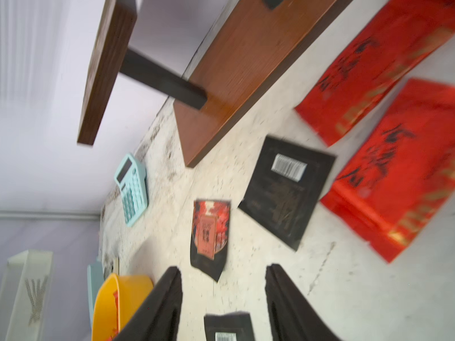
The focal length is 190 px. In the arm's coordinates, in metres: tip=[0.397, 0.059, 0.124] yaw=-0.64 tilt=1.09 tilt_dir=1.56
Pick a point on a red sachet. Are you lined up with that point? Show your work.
Red sachet: at (434, 136)
Spot straight below the gripper: (317, 260)
Error right in the image ~ 0.086 m
Error up in the image ~ 0.073 m
Image right, in the arm's axes = (cos(yaw), sin(yaw)) = (cos(-0.64), sin(-0.64)) = (0.802, -0.597)
Image up, in the arm's axes = (-sin(yaw), cos(yaw)) = (0.597, 0.802)
Move = error right * image right + error up * image up = 0.086 * (0.802, -0.597) + 0.073 * (0.597, 0.802) = (0.113, 0.007) m
New position = tip + move = (0.397, 0.059) + (0.113, 0.007) = (0.510, 0.066) m
Length of the move = sqrt(0.113**2 + 0.007**2) = 0.113 m
Lined up (within 0.02 m)? 0.113 >= 0.02, so no
